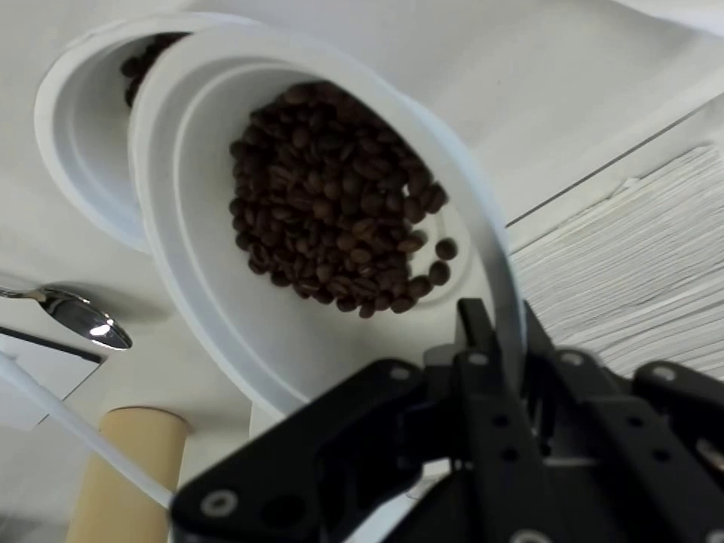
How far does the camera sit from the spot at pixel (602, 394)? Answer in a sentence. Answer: The range from the camera to the spot at pixel (602, 394) is 0.106 m.
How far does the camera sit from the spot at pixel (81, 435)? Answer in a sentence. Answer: The range from the camera to the spot at pixel (81, 435) is 0.345 m.
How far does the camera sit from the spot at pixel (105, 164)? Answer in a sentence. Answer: The range from the camera to the spot at pixel (105, 164) is 0.282 m.
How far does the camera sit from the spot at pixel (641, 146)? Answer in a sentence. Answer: The range from the camera to the spot at pixel (641, 146) is 0.314 m.
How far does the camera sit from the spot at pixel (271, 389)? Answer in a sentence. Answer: The range from the camera to the spot at pixel (271, 389) is 0.231 m.
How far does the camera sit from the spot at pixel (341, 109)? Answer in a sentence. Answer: The range from the camera to the spot at pixel (341, 109) is 0.190 m.
